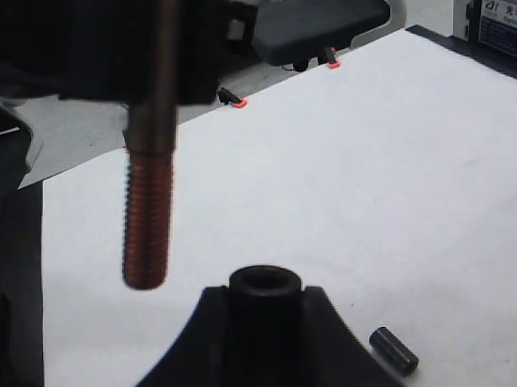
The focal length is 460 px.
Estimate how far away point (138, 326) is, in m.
0.425
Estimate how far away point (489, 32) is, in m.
0.636
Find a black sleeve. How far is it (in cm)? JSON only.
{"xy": [262, 341], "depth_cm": 10.4}
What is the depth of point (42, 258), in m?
0.530
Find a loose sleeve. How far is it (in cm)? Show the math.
Position in the image: (394, 349)
Edge pixels: (385, 360), (402, 343)
Size in pixels = √((402 - 385)² + (360 - 343)²) = 24 px
Actual size ≈ 1.8 cm
Distance = focal length · actual size / size in pixels = 460 · 1.8 / 24 = 34.5 cm
